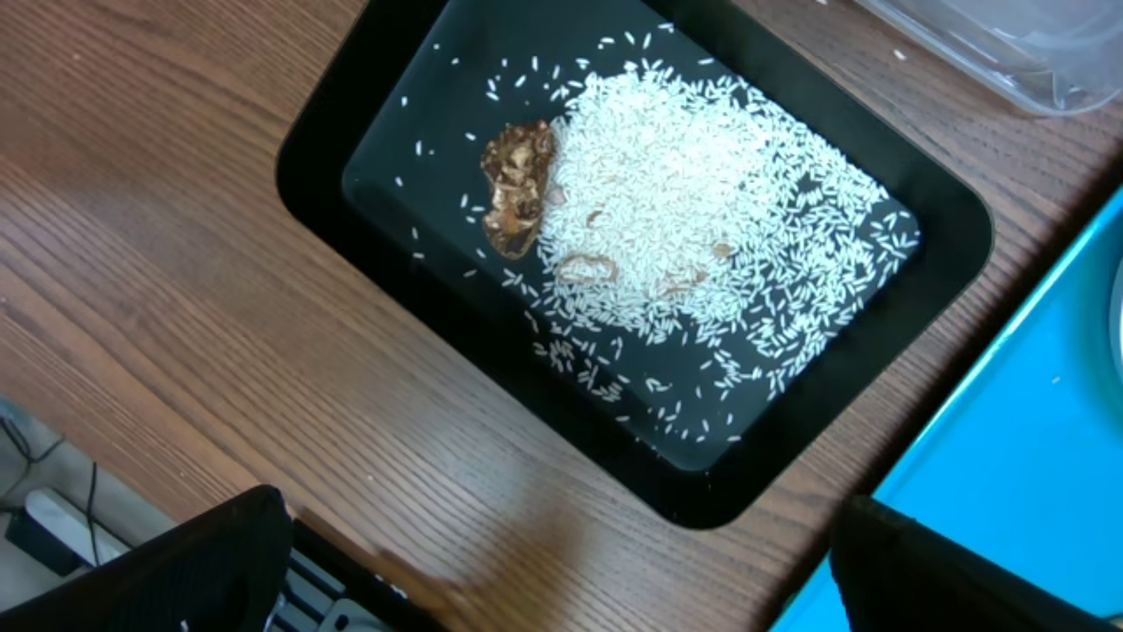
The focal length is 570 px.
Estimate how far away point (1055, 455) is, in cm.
26.2
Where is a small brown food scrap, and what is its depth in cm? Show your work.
Pixel: (520, 151)
Edge pixels: (499, 251), (524, 125)
Apparent span = sqrt((524 - 499)^2 + (251 - 125)^2) = 128 px
True span: about 5.9 cm
Depth = focal length * true span / apparent span = 570 * 5.9 / 128 = 26.3 cm
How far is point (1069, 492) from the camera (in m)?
0.26
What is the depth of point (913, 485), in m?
0.28
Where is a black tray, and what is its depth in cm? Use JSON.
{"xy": [699, 481], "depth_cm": 28.9}
